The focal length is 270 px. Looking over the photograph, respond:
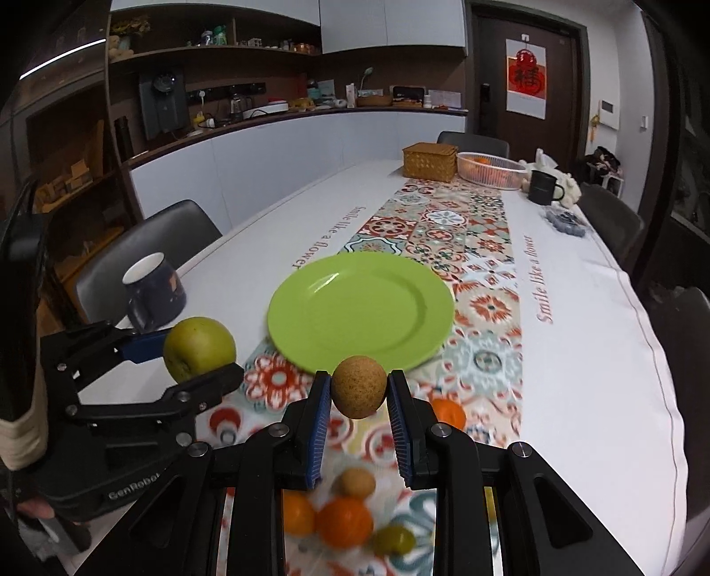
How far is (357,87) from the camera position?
65.58 inches

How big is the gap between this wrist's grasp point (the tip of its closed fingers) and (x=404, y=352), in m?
0.141

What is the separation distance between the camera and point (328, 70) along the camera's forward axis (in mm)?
1624

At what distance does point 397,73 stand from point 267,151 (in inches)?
50.08

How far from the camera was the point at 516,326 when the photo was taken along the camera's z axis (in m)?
0.298

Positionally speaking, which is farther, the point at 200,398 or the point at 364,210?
the point at 364,210

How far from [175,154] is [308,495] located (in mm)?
1106

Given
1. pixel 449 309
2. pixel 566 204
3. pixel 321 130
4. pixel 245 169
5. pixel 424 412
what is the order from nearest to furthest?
pixel 424 412
pixel 449 309
pixel 566 204
pixel 245 169
pixel 321 130

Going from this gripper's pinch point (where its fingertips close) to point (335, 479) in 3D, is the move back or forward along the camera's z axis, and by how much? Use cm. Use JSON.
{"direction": "forward", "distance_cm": 5.6}

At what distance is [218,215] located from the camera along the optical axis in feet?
3.384

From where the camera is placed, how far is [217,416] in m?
0.228

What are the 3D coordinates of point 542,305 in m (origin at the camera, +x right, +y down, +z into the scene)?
(0.258, 0.000, 0.324)

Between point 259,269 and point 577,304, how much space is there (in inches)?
20.01

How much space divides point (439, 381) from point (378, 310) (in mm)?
115

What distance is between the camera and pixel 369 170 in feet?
2.932

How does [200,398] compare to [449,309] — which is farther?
[449,309]

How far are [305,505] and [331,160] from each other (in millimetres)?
1942

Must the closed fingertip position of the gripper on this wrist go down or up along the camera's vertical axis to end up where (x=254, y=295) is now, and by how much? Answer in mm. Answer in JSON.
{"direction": "up", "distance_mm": 51}

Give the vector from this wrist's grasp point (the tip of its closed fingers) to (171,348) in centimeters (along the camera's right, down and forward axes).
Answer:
(-11.1, -1.1, 0.3)

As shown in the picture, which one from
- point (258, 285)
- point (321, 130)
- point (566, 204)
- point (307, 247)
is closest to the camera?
point (258, 285)

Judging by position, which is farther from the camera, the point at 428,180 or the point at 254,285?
the point at 428,180

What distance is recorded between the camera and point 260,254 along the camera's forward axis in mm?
464

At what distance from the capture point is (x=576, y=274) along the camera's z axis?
0.377 meters

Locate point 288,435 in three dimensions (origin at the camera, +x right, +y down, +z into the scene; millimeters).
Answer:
(-21, 39, 74)

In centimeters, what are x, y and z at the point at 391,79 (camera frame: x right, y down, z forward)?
(24.6, -171.7, 154.4)

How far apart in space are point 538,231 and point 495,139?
0.850m

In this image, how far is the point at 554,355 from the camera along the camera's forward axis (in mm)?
258
